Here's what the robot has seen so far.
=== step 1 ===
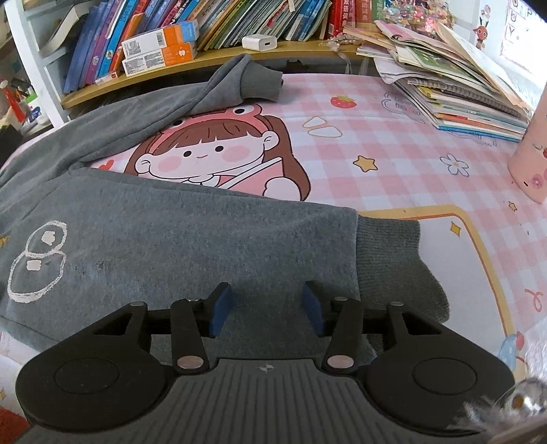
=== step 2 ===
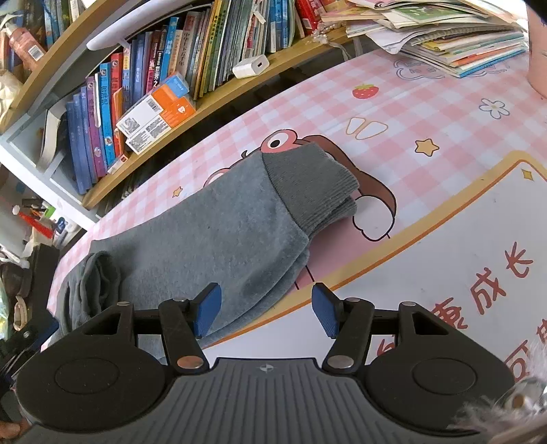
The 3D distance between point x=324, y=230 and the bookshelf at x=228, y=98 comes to 31.9 centimeters.
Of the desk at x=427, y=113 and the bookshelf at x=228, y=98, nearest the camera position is the desk.
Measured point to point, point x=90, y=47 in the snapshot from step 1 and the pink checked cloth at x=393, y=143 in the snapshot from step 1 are 62.0 centimeters apart.
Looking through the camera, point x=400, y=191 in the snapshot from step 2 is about 19.6 centimeters away.
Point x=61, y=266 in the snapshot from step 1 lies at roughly 16.6 centimeters from the camera.
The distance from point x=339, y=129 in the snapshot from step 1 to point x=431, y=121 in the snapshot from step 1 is 15.7 centimeters.
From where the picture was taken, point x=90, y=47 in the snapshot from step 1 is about 35.5 centimeters away.
